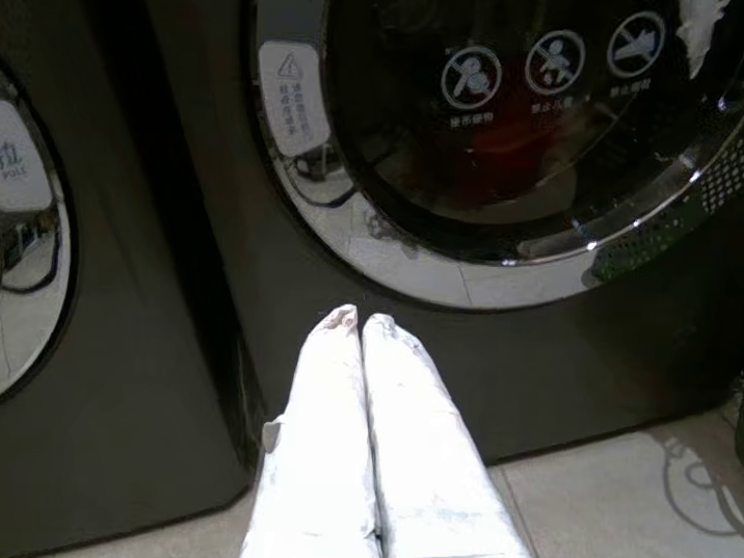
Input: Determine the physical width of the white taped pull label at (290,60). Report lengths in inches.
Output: roughly 2.0 inches
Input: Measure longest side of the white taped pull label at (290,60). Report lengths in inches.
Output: roughly 3.7 inches
